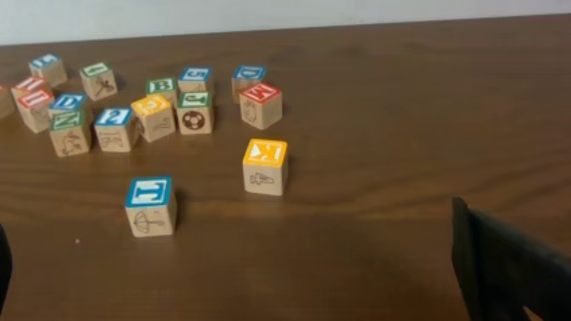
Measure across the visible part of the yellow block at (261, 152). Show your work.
True size ~ 3.0 cm
Edges: (247, 151), (286, 154)
Apparent size = sqrt((286 - 247)**2 + (154 - 151)**2) = 39 px
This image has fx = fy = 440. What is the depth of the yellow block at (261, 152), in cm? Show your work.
Distance = focal length * true size / apparent size = 440 * 3.0 / 39 = 33.8 cm
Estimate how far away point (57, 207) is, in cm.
35.2
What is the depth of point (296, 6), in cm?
59.8
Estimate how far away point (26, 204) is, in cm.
35.7
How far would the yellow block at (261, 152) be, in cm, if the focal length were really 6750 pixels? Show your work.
Distance = focal length * true size / apparent size = 6750 * 3.0 / 39 = 519.2 cm
